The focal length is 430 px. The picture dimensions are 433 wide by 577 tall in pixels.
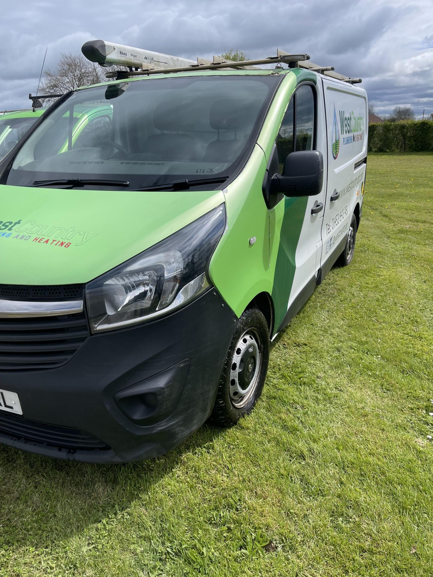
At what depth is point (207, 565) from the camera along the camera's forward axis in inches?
70.3

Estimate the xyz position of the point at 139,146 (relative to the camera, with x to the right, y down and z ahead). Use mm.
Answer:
(-475, -873, 2641)

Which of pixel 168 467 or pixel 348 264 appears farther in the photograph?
pixel 348 264

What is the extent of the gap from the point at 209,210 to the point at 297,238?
45.6 inches

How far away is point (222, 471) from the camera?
2242 mm

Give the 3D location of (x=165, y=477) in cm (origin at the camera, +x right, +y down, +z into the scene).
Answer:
(-26, 97, 221)

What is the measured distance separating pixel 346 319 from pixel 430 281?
1637 millimetres

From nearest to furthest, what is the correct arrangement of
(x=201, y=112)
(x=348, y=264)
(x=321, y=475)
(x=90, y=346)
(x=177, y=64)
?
(x=90, y=346) < (x=321, y=475) < (x=201, y=112) < (x=177, y=64) < (x=348, y=264)

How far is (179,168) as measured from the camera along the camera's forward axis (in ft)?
7.68

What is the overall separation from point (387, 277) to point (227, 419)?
353 cm

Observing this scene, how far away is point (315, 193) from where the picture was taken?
2.39 meters

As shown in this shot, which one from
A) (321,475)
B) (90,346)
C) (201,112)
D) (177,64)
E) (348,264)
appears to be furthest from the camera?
(348,264)

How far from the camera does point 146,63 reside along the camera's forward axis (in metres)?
3.85

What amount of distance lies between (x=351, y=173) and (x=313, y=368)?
2.49 m

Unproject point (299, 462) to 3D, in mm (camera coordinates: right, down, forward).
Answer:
(446, 936, 2320)

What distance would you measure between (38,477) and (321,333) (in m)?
2.50

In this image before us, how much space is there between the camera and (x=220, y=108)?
8.64 ft

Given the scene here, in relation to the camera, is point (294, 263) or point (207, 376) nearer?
point (207, 376)

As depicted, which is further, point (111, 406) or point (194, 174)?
point (194, 174)

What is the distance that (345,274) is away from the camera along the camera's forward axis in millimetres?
5316

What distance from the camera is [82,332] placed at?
173 cm

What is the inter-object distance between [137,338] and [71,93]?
8.03ft

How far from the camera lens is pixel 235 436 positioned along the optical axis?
2.47 metres
